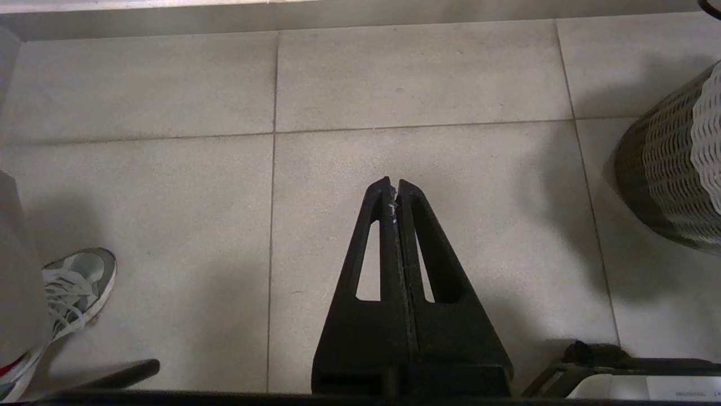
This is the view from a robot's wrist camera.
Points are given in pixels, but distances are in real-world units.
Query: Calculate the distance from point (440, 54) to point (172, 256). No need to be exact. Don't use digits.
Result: six hundred fifty-five millimetres
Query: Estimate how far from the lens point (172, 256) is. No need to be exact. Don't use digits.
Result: six hundred eighty-two millimetres
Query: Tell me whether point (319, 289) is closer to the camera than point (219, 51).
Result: yes
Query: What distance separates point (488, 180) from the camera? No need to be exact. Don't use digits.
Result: six hundred ninety-three millimetres
